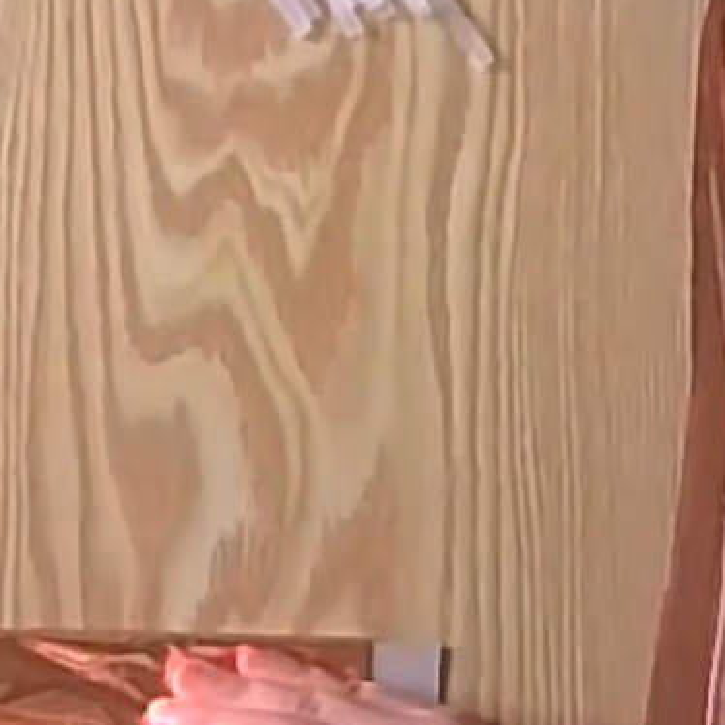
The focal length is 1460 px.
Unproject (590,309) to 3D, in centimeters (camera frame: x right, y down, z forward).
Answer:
(7.2, -1.7, 47.8)

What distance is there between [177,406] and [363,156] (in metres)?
0.10

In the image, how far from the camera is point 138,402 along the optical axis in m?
0.44

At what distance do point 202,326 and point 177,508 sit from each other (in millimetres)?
57

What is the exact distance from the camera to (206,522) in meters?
0.44

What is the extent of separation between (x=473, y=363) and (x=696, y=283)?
0.08 meters

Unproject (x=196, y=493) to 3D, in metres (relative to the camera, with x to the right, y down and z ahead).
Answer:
(-0.051, 0.040, 0.443)

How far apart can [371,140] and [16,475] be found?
0.502 feet

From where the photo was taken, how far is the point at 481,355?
1.537 ft

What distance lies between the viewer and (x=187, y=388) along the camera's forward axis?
44.6cm

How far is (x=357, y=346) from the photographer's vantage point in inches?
18.09

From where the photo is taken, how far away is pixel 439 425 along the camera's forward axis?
0.46 m

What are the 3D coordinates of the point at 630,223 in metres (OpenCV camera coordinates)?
(0.086, -0.044, 0.485)

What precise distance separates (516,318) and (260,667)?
137mm

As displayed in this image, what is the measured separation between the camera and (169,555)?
0.44m

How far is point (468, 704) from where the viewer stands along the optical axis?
17.93 inches

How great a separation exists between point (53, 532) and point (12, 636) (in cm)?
3.4

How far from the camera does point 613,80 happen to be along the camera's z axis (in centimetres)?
48.8
